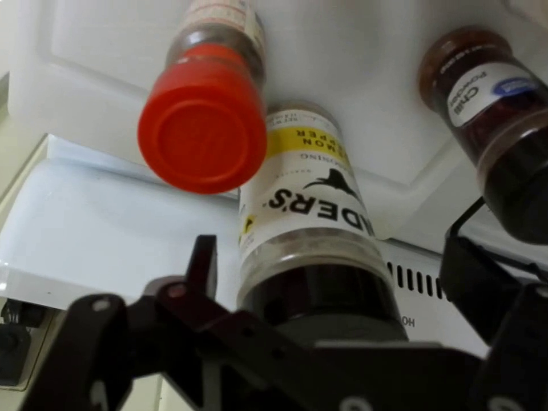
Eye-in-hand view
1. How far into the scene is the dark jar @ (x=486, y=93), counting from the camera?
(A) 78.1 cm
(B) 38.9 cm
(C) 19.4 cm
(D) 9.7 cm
C
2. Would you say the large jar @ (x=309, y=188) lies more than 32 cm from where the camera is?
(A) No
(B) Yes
A
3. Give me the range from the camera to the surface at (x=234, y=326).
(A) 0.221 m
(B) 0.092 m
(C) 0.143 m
B
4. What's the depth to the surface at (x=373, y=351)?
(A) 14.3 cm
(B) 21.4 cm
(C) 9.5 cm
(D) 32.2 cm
C
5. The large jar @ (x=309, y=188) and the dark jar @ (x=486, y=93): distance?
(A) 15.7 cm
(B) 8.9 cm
B
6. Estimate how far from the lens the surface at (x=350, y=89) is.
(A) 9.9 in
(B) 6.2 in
A
